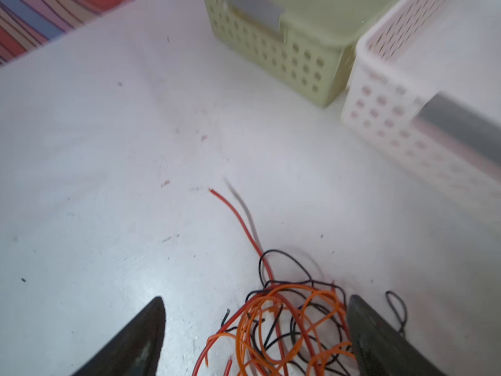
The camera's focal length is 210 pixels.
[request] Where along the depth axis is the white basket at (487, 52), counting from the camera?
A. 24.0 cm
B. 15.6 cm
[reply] A
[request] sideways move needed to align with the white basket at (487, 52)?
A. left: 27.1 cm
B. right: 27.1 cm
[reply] B
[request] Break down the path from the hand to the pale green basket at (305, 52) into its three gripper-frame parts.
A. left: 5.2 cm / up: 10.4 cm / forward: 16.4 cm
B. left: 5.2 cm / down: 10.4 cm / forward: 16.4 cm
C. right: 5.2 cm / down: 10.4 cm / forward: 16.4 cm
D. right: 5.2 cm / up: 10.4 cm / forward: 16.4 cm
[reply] D
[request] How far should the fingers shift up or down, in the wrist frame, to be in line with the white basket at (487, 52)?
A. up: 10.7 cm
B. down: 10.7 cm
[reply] A
